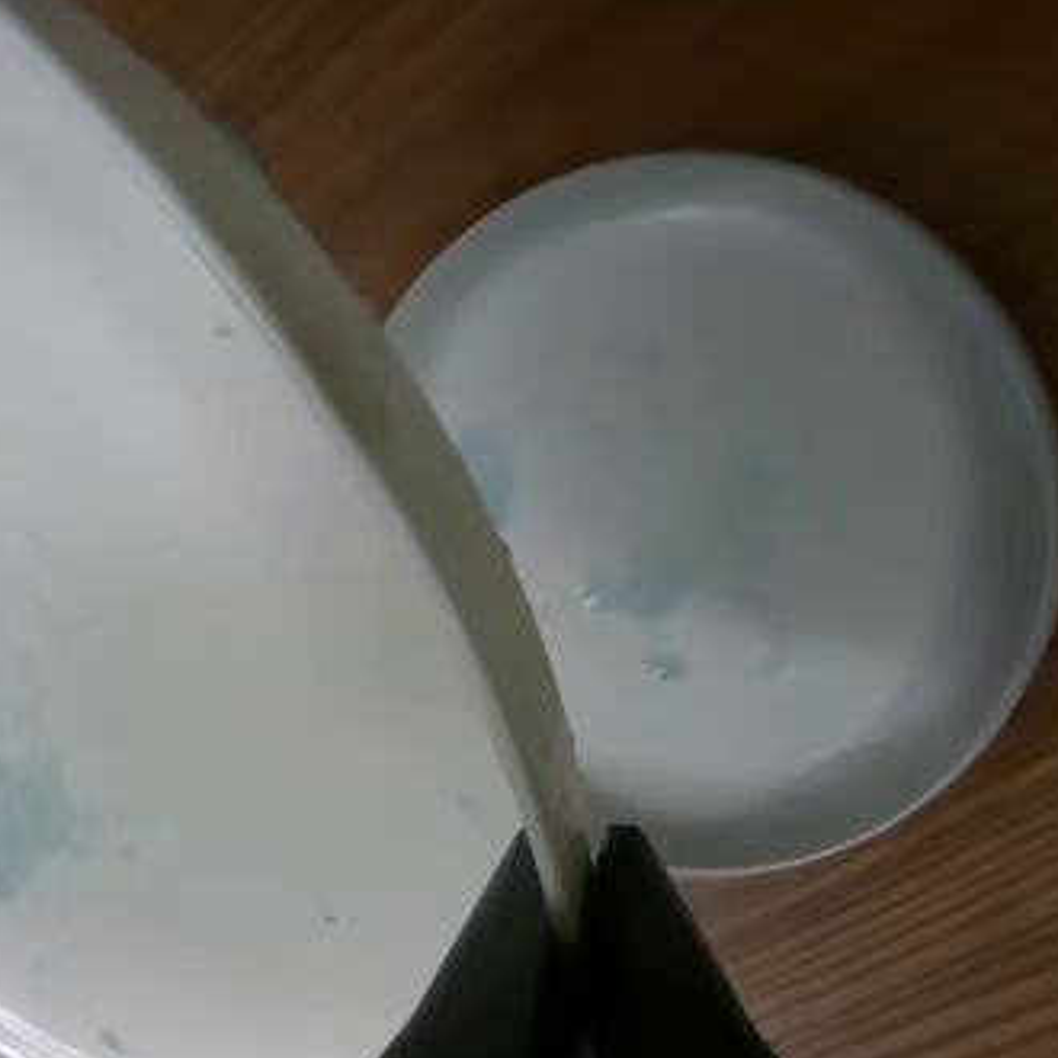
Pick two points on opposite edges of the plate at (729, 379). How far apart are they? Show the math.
True size ~ 18.2 cm
Opposite edges: (627, 162), (913, 807)
Apparent size = sqrt((913 - 627)**2 + (807 - 162)**2) = 706 px
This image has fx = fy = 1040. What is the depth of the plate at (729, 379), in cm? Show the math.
Depth = focal length * true size / apparent size = 1040 * 18.2 / 706 = 26.8 cm
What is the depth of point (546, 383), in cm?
28.6
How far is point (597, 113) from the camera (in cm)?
27.7
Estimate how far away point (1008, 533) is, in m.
0.261
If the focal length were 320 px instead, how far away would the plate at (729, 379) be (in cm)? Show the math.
Depth = focal length * true size / apparent size = 320 * 18.2 / 706 = 8.2 cm
